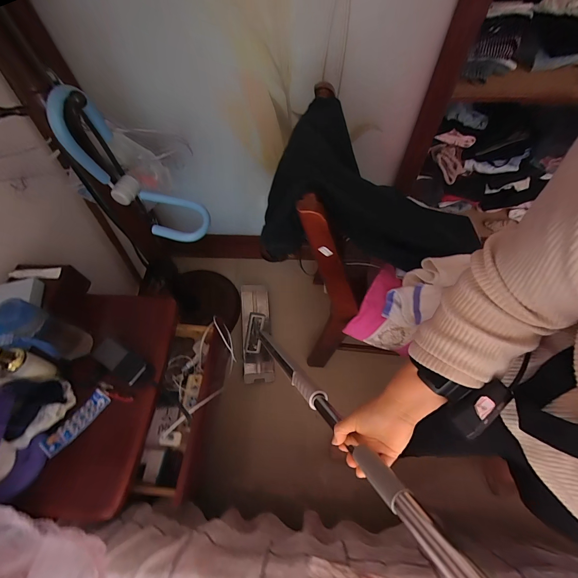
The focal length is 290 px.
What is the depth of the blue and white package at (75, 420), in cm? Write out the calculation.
Edges: (44, 453), (108, 393)
Real size ≈ 18.7 cm
Size in pixels = √((108 − 44)² + (453 − 393)²) = 88 px
Depth = focal length × real size / size in pixels = 290 × 18.7 / 88 = 61.6 cm
